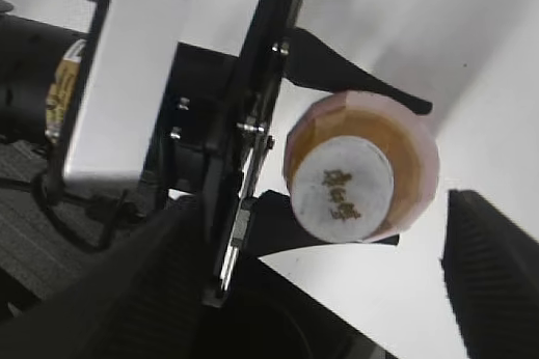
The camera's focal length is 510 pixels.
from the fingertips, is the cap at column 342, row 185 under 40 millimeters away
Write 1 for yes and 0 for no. 1
